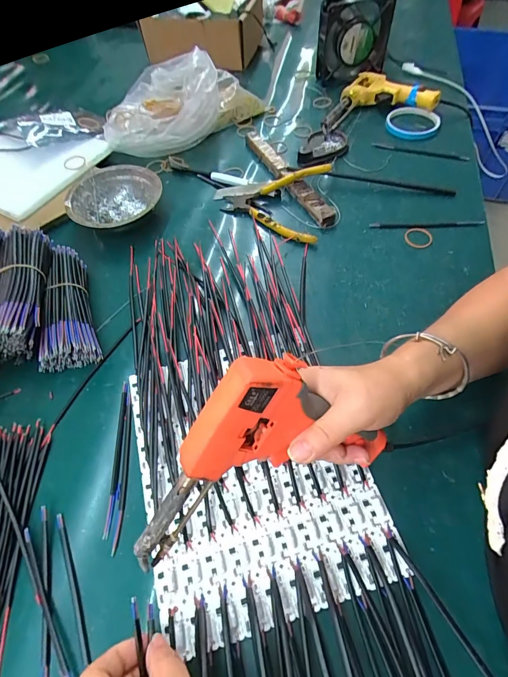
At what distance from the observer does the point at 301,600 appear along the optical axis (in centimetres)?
27.9

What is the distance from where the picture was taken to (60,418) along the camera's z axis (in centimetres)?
36.7

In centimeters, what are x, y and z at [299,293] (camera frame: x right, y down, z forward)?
(5.3, -5.3, 43.0)

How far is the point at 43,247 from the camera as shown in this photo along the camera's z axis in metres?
0.417

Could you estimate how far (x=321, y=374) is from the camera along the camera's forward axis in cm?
26.2

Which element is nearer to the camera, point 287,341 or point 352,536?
point 352,536

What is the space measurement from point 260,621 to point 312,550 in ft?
0.205

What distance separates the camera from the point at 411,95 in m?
0.623

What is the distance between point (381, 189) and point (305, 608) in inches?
20.02

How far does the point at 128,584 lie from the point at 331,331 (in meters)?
0.300

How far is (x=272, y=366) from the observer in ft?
0.742

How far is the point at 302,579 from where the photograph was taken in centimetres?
28.5

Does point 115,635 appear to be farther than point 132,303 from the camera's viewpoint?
No

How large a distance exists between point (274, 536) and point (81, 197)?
0.478 m

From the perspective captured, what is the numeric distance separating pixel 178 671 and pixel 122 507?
0.453 ft

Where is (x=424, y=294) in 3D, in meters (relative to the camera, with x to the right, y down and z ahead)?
(0.201, -0.052, 0.429)

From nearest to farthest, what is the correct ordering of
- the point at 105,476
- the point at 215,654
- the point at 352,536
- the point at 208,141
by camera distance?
the point at 215,654, the point at 352,536, the point at 105,476, the point at 208,141

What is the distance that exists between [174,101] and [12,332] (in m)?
0.446

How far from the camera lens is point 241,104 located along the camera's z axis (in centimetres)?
60.2

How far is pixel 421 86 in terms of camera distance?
620 millimetres

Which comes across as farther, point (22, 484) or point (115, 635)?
point (22, 484)

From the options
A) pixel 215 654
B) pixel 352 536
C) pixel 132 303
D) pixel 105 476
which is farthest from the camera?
pixel 132 303

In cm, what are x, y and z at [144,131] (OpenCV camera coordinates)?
(-15.6, -29.5, 51.8)
